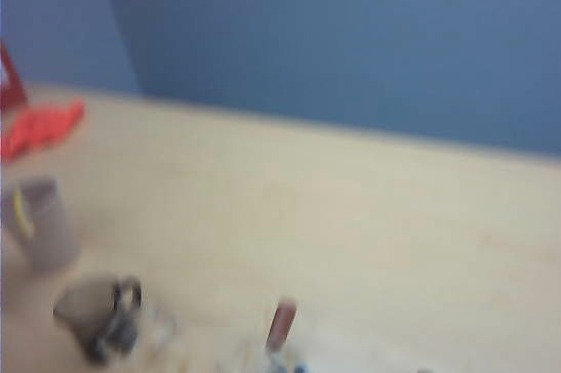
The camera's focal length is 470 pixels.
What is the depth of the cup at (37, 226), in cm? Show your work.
Physical span ≈ 11.0 cm
Endpoints: (22, 182), (52, 270)
Apparent span = √((52 - 22)² + (270 - 182)²) = 93 px
Depth = focal length × physical span / apparent span = 470 × 11.0 / 93 = 55.6 cm
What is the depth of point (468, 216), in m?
0.58
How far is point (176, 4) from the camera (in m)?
2.18
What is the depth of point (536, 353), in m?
0.42
